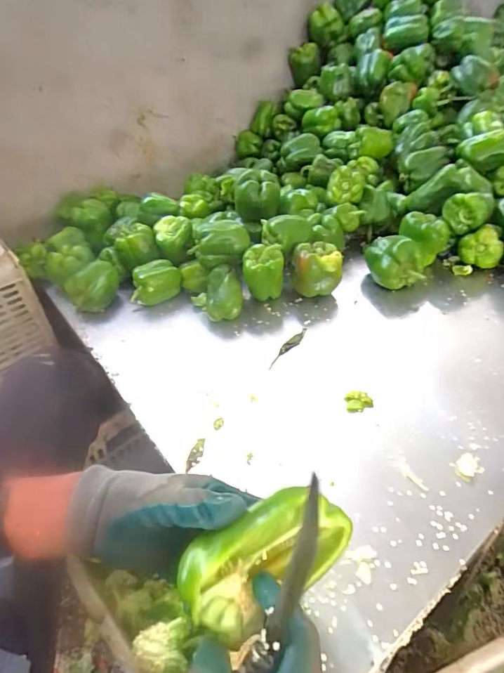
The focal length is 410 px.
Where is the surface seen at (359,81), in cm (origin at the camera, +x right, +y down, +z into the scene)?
(32.7, -77.7, 125.5)

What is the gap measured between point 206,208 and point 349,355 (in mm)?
525

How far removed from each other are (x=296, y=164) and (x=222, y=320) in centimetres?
59.2

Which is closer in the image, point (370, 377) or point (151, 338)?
point (370, 377)

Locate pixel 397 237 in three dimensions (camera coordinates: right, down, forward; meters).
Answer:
(0.280, -0.189, 0.790)

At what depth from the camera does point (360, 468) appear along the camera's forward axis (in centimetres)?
50.5

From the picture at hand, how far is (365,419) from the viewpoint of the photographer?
1.852ft

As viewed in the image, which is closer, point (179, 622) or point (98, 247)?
point (179, 622)

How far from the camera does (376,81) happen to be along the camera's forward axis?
1.230m

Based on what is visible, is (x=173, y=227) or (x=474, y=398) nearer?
(x=474, y=398)

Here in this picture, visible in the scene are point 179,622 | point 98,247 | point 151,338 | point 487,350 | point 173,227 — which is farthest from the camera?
point 98,247

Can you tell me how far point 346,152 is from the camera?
1095 mm

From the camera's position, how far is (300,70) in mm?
1268

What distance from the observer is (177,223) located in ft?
2.728

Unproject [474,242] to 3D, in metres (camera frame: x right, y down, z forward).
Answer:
(0.442, -0.188, 0.819)

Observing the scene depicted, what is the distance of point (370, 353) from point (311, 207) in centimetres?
42.1

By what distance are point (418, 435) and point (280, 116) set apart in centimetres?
105.8

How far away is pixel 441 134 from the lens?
1.088 meters

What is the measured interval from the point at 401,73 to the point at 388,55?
0.070m

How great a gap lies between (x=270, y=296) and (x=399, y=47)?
1046 mm

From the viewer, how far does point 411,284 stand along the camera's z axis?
0.807 metres

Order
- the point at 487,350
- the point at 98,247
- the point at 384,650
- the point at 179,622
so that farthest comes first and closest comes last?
the point at 98,247 → the point at 487,350 → the point at 179,622 → the point at 384,650

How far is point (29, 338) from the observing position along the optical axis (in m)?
0.870
